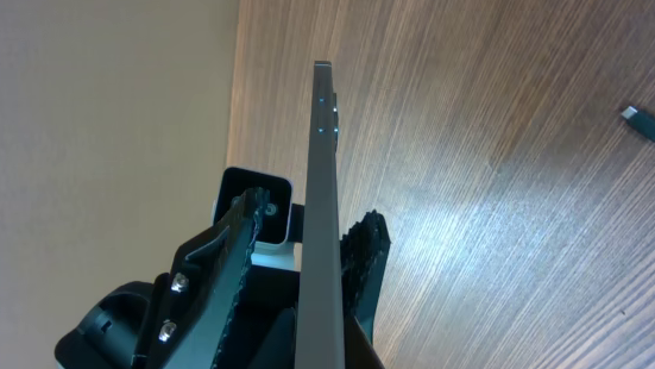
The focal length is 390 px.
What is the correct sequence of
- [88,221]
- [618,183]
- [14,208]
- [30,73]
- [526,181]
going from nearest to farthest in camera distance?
[618,183]
[526,181]
[30,73]
[14,208]
[88,221]

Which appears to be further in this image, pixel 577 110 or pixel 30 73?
pixel 30 73

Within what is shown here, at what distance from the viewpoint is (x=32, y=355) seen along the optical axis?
0.552m

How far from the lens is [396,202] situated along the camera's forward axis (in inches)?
17.28

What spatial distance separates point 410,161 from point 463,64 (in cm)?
11.0

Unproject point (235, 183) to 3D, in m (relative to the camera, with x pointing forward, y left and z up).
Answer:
(0.220, 0.053, 0.000)

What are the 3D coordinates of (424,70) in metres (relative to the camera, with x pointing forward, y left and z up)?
(0.370, -0.093, 0.108)

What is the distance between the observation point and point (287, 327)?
79 mm

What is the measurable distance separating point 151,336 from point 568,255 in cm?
32.9

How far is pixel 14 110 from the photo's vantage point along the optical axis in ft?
1.263

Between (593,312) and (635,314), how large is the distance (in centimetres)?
2.8

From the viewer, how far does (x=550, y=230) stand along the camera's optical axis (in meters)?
0.337

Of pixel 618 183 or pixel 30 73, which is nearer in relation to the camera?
pixel 618 183

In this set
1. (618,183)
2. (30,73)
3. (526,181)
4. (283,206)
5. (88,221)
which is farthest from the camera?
(88,221)

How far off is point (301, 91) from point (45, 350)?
544 mm

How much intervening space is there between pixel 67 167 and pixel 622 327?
59.1 centimetres

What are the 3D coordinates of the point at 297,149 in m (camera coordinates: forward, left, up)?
(0.522, 0.040, 0.047)

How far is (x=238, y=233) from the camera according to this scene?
122 millimetres

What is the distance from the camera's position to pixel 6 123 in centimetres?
38.6

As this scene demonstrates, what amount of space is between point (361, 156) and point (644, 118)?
256mm

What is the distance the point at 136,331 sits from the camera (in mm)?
230

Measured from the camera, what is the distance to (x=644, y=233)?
0.293 metres
